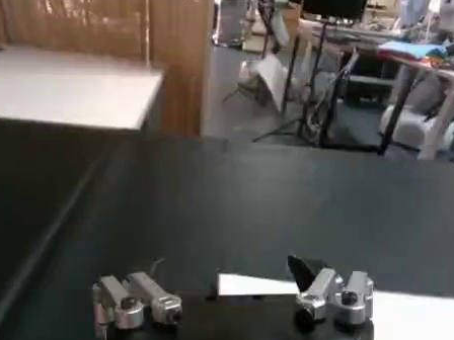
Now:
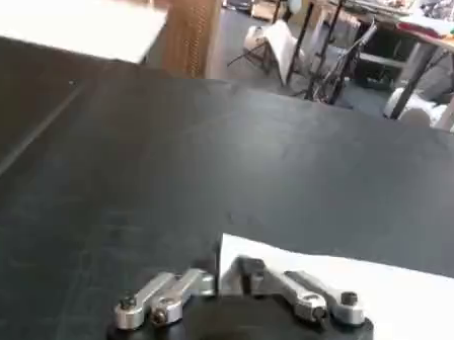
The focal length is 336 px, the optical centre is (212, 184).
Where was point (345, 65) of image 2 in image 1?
[334, 91]
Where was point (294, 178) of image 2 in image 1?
[277, 220]
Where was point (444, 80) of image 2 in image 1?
[432, 94]
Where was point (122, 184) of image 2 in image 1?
[140, 241]
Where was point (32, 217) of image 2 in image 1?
[77, 274]
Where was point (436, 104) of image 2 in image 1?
[427, 117]
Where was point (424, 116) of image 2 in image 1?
[417, 130]
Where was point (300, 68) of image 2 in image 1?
[293, 96]
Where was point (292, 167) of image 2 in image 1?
[275, 210]
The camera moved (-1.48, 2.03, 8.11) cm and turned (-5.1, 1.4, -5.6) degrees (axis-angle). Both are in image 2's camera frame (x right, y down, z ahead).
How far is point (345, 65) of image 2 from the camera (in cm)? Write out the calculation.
Same point in image 1: (334, 91)
Lens distortion: small
Corrected for the turn = (334, 91) rotated by (5.1, -1.4, 5.6) degrees = (338, 71)
Disparity in x = 338 − 345 = -7 px, too small to triangulate
Estimated depth ≈ 209.8 cm
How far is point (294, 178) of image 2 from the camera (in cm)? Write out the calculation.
Same point in image 1: (277, 220)
Lens distortion: small
Corrected for the turn = (277, 220) rotated by (5.1, -1.4, 5.6) degrees = (266, 196)
Disparity in x = 266 − 294 = -28 px
Pixels from centre = 266 − 212 = 54 px
Depth = (focal length × move right − pixels from centre × move ahead) ÷ disparity = (336 × (-1.48) − 54 × 8.11) ÷ (-28) = (-497.28 − 437.94) ÷ (-28) = -935.22 ÷ (-28) = 33.4 cm
